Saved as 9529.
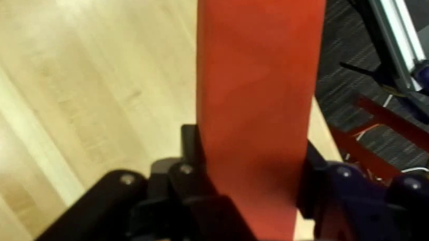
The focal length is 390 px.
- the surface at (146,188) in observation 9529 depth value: 12 cm
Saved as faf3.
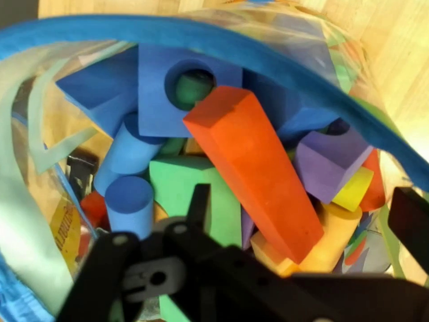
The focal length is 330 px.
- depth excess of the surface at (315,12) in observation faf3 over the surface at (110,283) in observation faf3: 27 cm
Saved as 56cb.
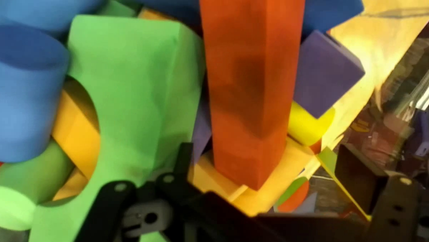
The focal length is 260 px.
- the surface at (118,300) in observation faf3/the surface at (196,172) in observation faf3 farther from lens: The surface at (196,172) in observation faf3
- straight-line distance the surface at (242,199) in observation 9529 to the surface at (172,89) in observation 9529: 25 cm
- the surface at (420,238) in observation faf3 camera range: 13 cm
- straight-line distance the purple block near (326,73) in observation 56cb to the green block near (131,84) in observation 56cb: 12 cm
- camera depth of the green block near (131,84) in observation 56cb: 14 cm
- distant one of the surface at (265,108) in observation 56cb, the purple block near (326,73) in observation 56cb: The purple block near (326,73) in observation 56cb
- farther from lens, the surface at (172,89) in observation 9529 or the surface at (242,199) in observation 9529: The surface at (172,89) in observation 9529
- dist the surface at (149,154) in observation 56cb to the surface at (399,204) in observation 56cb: 11 cm
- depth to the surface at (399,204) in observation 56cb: 9 cm
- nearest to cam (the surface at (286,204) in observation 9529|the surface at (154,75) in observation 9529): The surface at (286,204) in observation 9529
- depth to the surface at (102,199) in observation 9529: 11 cm
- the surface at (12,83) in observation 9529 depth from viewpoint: 36 cm
